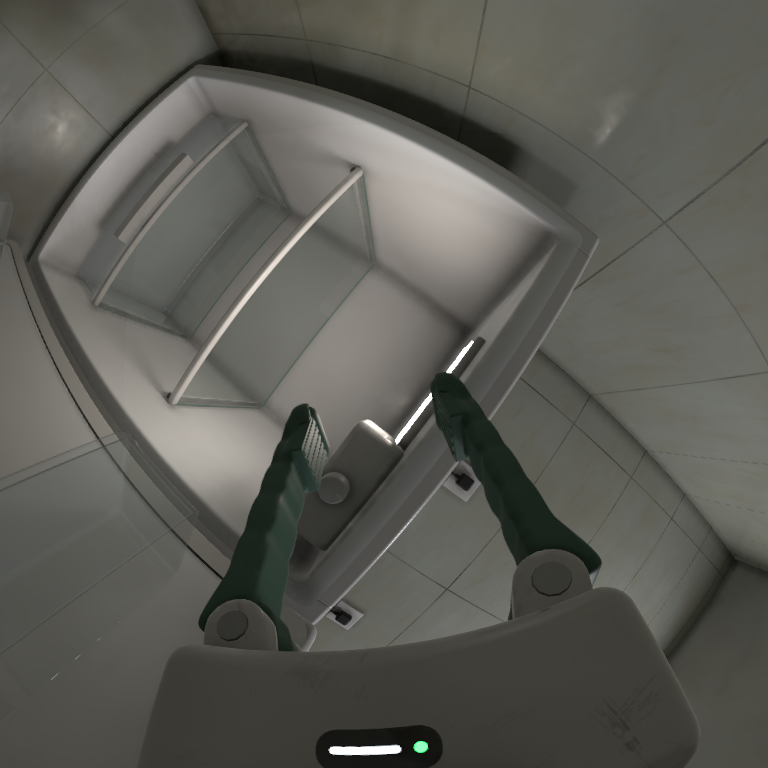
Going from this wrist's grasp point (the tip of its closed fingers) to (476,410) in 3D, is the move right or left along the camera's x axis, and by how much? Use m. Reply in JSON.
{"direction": "right", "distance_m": 0.043}

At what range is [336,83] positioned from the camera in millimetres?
406

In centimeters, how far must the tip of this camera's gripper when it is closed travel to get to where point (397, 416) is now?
58.8

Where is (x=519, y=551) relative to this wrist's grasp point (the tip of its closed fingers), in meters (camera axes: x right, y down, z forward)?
(0.041, 0.029, -0.097)

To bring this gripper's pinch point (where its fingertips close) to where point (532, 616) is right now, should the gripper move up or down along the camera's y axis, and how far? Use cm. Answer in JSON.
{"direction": "down", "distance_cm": 2.4}

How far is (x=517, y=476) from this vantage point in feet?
0.32

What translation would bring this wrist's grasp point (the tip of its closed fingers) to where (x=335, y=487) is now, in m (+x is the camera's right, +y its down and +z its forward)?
(-0.043, 0.080, 0.124)

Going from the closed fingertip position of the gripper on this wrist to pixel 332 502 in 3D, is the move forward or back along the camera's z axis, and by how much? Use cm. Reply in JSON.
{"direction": "forward", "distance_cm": 12.3}

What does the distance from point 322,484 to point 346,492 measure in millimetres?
24

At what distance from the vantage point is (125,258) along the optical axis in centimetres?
45.1

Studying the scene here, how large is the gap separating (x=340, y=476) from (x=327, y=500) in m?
0.03

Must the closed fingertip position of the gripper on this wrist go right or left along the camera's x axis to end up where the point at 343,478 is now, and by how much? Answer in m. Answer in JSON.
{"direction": "left", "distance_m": 0.036}

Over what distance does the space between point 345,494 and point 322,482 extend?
0.081ft

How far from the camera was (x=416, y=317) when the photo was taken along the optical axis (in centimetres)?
77.9

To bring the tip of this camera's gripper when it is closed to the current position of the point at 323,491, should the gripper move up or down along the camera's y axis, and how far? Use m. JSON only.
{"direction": "down", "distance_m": 0.084}

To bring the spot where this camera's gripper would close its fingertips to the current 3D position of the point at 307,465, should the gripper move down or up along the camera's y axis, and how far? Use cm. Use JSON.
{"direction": "down", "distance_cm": 1.8}

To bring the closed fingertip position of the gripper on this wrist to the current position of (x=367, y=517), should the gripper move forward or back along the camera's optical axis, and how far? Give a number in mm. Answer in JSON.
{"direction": "forward", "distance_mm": 114}

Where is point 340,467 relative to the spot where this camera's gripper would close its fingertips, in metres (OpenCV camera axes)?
(-0.040, 0.065, 0.142)

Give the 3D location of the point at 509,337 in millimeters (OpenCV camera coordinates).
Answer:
(120, -45, 300)

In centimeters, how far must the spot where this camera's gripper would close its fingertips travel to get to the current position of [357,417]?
59.4
